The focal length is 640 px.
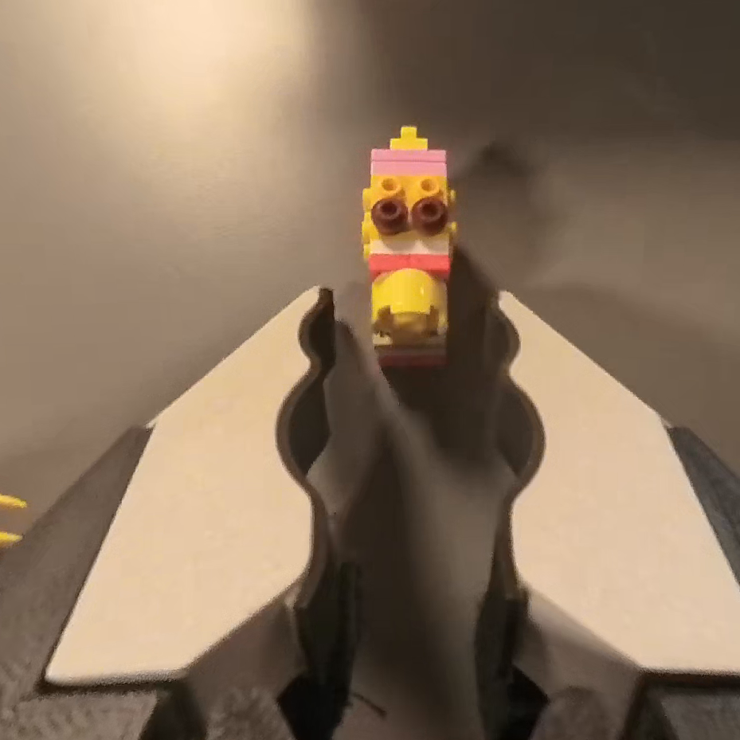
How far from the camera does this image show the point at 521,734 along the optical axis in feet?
0.42

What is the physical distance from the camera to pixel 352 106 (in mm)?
173

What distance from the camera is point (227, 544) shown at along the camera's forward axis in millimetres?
78

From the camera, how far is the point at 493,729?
12.9cm

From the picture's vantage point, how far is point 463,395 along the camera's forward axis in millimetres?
148

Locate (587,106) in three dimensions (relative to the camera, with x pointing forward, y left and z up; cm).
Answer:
(16.5, -5.9, 7.0)

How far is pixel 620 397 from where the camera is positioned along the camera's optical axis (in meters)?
0.10

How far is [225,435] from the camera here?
0.10 metres

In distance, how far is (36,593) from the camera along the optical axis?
7.4 cm

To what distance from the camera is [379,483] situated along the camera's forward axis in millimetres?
146
